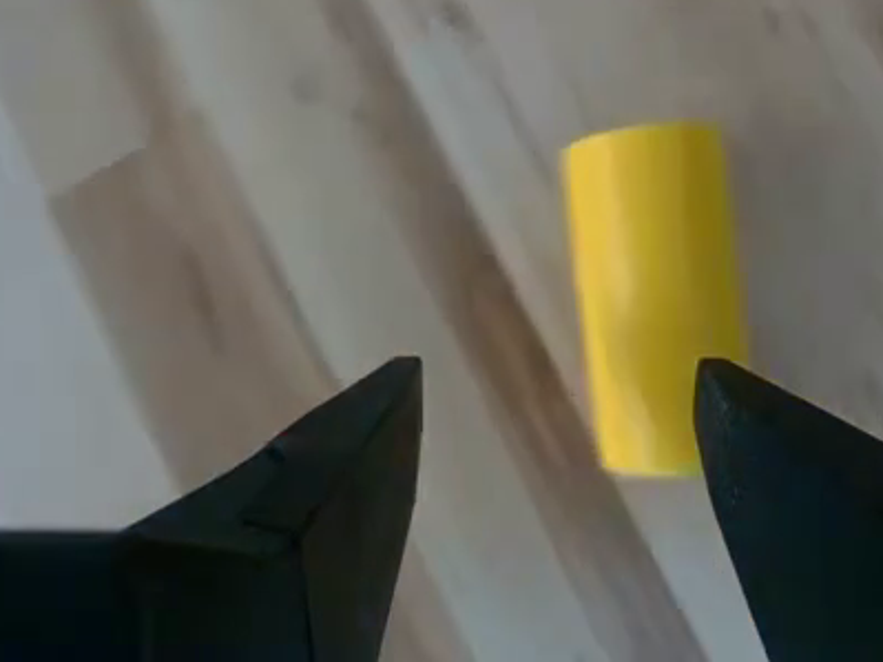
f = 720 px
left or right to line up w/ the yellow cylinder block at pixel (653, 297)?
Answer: Confirmed: right.
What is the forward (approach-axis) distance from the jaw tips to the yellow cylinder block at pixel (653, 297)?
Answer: Still 17 millimetres.
